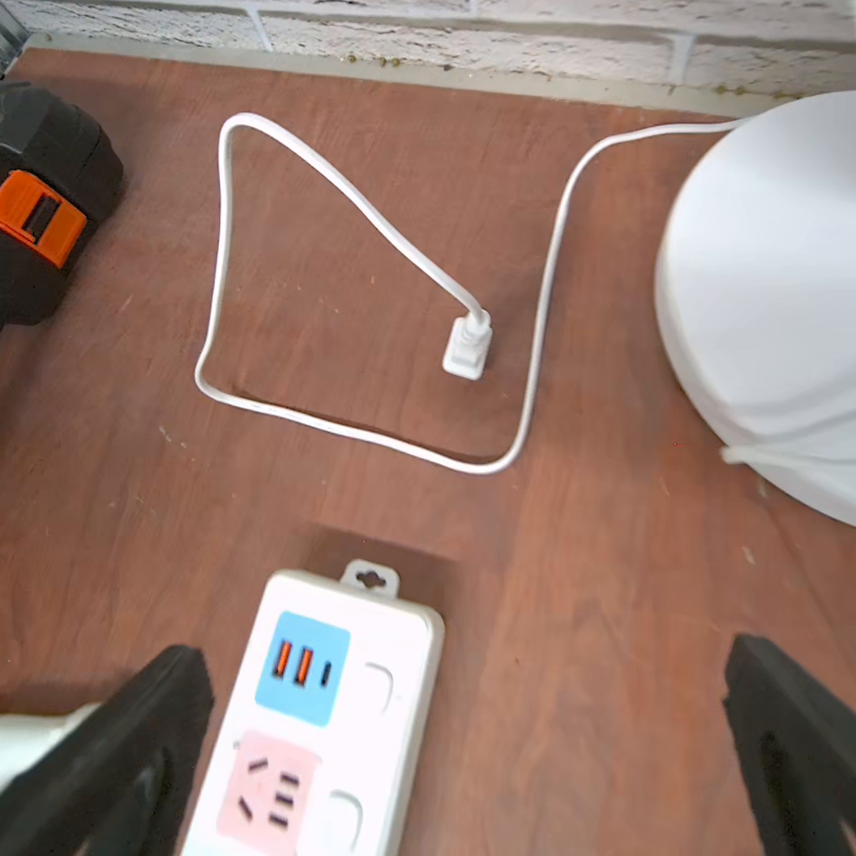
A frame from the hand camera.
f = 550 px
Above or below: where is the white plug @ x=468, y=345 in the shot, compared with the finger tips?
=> above
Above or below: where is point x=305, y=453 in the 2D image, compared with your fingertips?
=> above
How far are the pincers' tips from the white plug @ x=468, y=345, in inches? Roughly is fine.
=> 7
